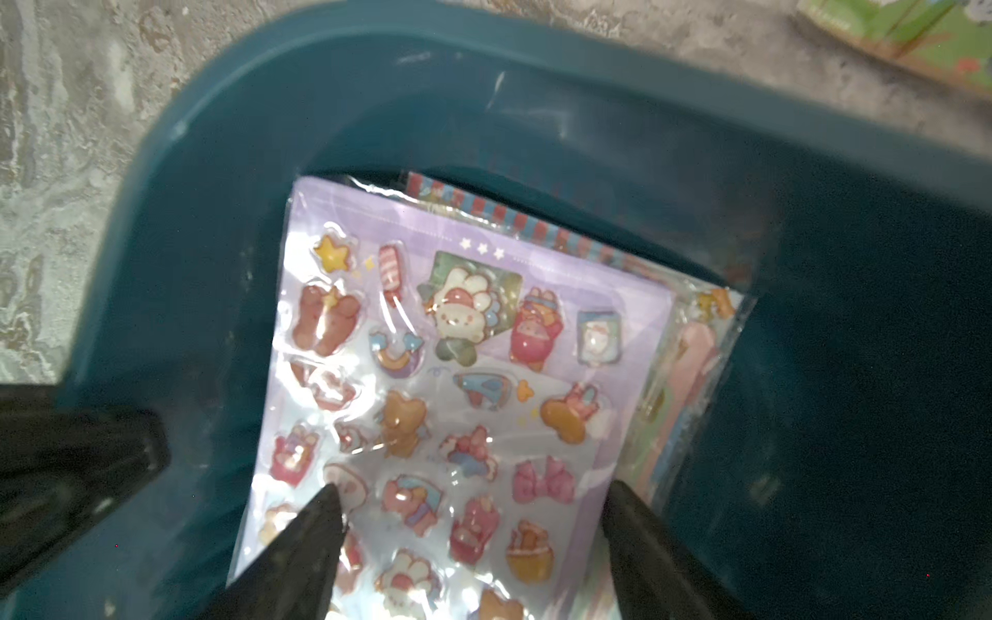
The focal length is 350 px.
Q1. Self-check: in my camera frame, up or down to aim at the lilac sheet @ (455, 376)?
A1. up

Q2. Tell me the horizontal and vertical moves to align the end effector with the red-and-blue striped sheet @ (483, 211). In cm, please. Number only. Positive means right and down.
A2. [0, -7]

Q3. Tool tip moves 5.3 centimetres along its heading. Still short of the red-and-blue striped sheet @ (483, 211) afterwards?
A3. no

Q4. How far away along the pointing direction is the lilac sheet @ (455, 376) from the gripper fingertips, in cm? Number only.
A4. 1

